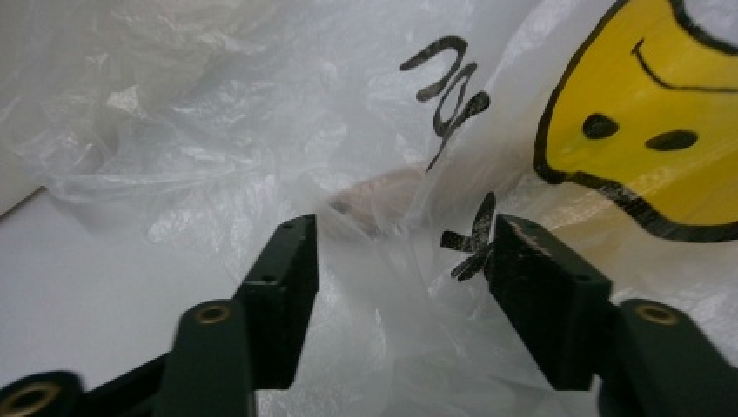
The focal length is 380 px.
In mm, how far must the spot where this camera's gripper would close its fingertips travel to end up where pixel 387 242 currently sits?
35

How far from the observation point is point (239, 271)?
15.1 cm

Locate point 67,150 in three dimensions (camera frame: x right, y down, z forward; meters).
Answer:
(-0.154, -0.030, 0.192)

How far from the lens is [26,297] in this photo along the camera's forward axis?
161mm

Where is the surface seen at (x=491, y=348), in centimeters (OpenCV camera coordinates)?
(3.4, 3.8, 10.3)

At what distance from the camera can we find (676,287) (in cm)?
11.2

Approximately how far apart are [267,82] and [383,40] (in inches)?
2.74

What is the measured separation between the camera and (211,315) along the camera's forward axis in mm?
67

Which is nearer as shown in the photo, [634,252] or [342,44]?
[634,252]

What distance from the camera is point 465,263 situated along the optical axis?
0.129 meters

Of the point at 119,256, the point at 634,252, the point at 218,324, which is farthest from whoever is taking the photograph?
the point at 119,256

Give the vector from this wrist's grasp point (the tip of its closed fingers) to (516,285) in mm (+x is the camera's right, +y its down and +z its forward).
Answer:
(28, 13, -19)

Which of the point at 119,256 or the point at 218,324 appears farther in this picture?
the point at 119,256

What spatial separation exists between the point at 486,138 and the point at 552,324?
100mm

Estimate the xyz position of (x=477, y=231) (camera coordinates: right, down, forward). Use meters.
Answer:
(0.041, 0.009, 0.140)

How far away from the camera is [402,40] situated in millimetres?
210

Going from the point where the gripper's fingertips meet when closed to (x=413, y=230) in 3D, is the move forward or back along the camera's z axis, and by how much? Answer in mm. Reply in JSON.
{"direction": "forward", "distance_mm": 36}

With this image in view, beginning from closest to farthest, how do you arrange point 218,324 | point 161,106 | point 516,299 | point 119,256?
1. point 218,324
2. point 516,299
3. point 119,256
4. point 161,106

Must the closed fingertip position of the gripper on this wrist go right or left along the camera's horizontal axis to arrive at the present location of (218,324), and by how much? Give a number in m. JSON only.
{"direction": "left", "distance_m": 0.034}

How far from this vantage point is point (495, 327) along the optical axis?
107 mm

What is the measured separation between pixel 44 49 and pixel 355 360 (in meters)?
0.181

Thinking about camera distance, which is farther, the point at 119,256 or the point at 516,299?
the point at 119,256

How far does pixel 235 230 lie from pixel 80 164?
108mm

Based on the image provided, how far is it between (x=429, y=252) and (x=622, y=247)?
0.212 ft

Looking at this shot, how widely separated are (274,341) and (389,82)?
0.153 meters

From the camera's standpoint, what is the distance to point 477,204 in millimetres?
153

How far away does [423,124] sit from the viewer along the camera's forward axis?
0.174 meters
